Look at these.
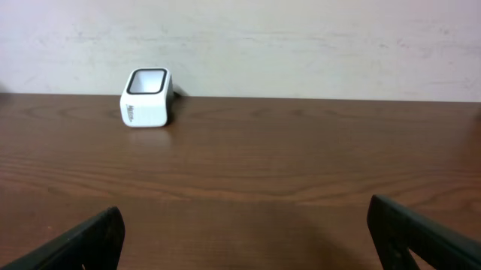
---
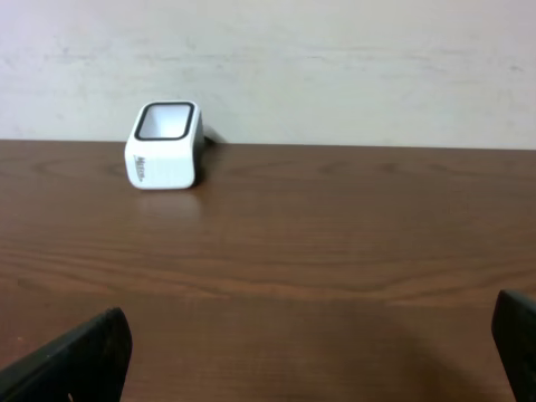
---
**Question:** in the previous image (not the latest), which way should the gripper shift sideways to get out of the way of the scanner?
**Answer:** right

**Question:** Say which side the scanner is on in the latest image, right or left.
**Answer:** left

